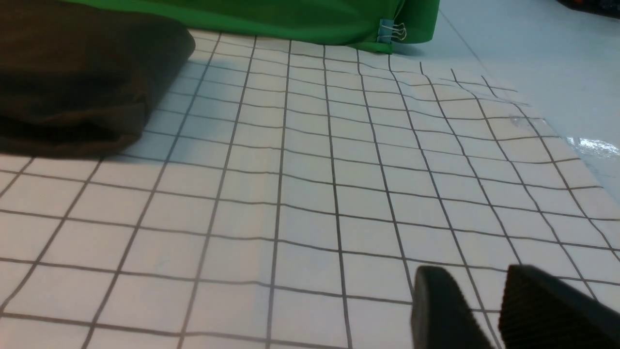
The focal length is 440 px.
### Along the viewing direction, how far away is the backdrop at column 291, row 16? Give it in cm. Digits only.
58.9

### For this image, determine the depth of the shirt at column 82, row 82. Give it in cm. Digits only.
33.8

### What's the spatial distance between the tablecloth at column 291, row 194 and the spot at column 153, row 313? Give it in cm. Digits only.
14.2

### Camera-to-clip at column 392, row 31 range? Give it in cm. Digits only.
62.3

